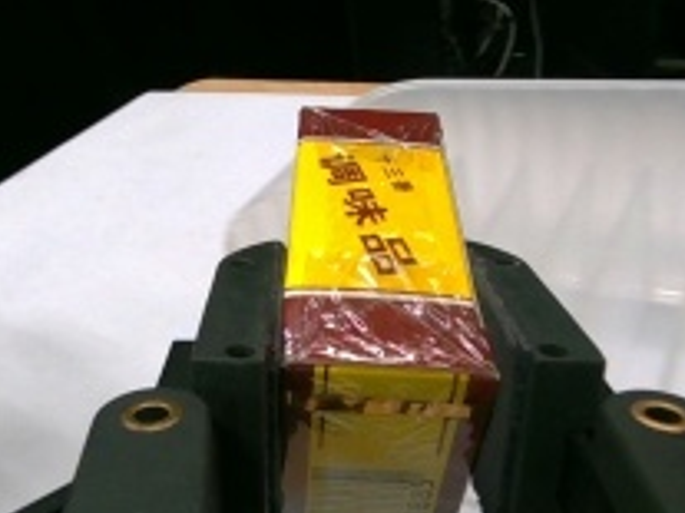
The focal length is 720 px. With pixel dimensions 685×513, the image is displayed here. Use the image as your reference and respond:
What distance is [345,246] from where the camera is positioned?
0.092 metres

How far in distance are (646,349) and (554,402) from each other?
225mm

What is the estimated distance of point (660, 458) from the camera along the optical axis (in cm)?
6.3

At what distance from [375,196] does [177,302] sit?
0.288m

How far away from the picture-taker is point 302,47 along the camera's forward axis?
63.82 inches

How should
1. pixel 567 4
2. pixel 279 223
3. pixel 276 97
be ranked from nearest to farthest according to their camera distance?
1. pixel 279 223
2. pixel 276 97
3. pixel 567 4

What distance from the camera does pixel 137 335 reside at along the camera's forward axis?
355 mm

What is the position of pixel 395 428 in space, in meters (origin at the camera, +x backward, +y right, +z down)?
(-0.080, 0.006, 0.019)

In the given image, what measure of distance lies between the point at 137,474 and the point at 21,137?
142.5 centimetres

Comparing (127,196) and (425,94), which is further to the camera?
(127,196)

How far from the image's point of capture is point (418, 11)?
1.608 metres

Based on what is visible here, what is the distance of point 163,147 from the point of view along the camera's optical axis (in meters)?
0.555

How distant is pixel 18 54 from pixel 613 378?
1.308m

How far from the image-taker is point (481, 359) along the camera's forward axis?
0.078 m

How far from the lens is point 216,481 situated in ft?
0.215

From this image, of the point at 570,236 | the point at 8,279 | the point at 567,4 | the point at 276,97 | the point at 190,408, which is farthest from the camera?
the point at 567,4

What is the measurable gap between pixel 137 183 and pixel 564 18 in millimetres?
1611

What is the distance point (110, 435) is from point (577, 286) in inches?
10.73

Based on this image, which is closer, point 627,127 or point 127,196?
point 627,127

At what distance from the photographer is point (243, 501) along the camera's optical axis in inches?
2.95

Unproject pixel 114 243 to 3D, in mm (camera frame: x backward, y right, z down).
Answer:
(-441, -142, -8)

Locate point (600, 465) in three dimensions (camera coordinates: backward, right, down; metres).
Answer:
(-0.068, 0.024, 0.020)

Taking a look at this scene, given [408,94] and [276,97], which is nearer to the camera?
[408,94]
